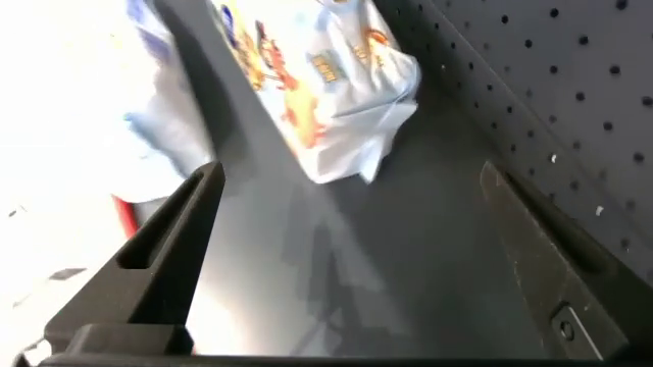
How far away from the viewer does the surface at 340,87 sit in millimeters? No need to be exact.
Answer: approximately 189 millimeters
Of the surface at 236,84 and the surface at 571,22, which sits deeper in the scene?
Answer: the surface at 236,84
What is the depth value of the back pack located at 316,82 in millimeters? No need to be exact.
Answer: approximately 189 millimeters
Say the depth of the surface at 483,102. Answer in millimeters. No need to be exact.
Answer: approximately 290 millimeters
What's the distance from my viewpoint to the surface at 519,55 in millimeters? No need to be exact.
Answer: approximately 253 millimeters
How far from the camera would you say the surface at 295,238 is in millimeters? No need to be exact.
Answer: approximately 249 millimeters
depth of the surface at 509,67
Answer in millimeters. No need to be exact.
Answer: approximately 263 millimeters
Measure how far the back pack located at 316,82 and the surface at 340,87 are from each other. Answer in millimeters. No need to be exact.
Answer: approximately 13 millimeters
